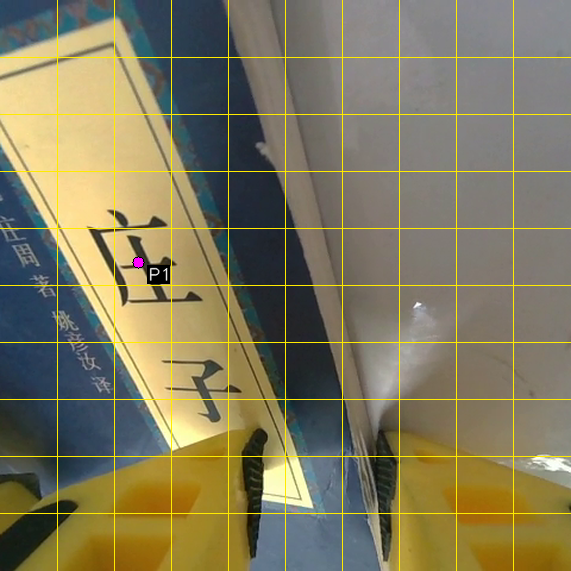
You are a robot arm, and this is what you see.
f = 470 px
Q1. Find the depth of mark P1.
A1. ~84 mm.

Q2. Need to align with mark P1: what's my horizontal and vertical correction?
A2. 33 mm left / 38 mm up.

